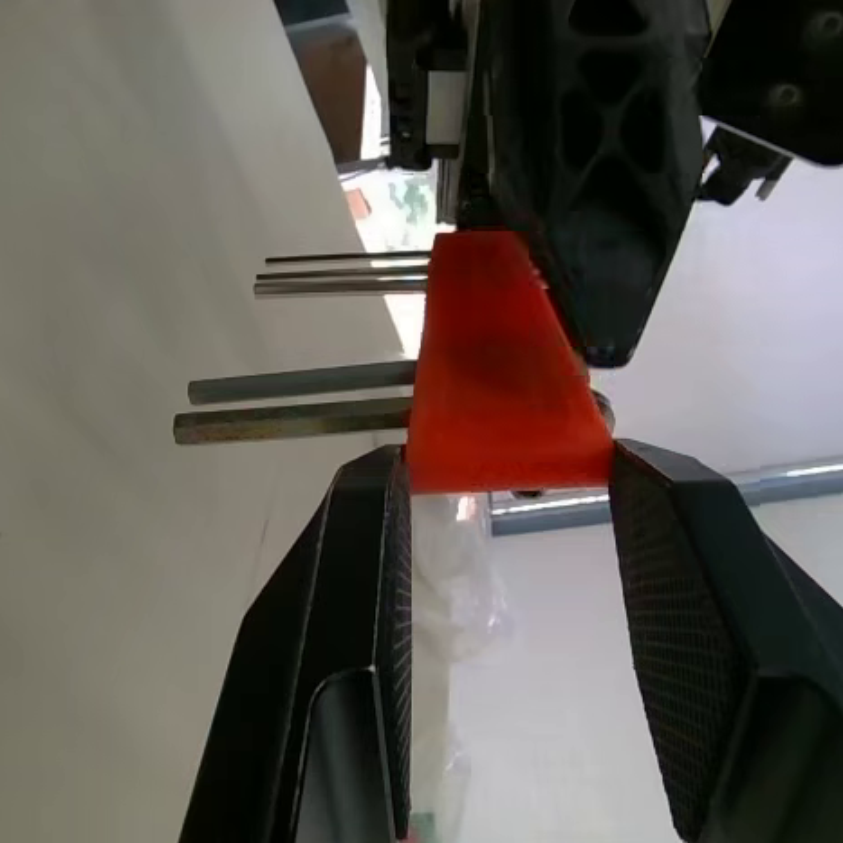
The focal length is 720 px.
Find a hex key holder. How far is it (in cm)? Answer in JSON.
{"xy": [493, 379], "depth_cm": 9.8}
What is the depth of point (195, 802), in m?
0.054
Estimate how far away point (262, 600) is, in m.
0.068
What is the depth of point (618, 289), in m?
0.094
